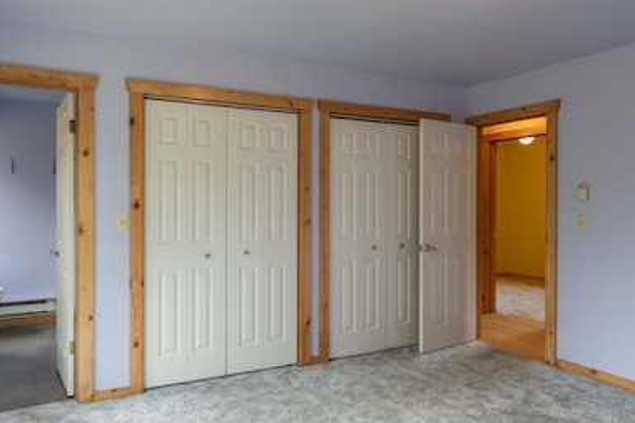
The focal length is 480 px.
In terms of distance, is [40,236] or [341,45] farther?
[40,236]

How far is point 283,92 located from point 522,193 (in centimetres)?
607

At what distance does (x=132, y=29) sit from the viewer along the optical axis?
2924mm

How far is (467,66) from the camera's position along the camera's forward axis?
386cm

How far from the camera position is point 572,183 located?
148 inches

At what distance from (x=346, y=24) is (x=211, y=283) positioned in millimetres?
1948

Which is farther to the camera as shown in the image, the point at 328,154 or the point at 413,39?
the point at 328,154

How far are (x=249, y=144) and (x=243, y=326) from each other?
4.41 feet

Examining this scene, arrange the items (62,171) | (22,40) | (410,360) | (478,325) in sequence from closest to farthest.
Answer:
(22,40)
(62,171)
(410,360)
(478,325)

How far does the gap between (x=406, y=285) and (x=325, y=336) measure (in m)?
0.94

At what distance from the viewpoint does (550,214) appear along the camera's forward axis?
3.89 meters

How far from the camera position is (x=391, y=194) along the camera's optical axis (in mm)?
4157

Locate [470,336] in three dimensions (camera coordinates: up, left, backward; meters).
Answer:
(-1.15, -1.38, -4.46)

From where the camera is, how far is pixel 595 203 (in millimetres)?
3624

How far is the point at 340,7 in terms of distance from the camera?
267cm

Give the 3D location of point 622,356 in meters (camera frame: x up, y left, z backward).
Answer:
(-1.01, -2.12, -3.47)

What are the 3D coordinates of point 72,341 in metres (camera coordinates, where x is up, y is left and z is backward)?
(-0.84, 1.58, -2.98)

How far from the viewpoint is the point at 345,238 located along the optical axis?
3.92 meters

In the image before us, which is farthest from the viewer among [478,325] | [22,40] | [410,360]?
[478,325]

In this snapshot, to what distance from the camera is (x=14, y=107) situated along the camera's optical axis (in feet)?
16.3

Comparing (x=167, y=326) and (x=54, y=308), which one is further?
(x=54, y=308)

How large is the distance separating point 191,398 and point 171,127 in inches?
70.5

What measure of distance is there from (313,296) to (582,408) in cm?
189
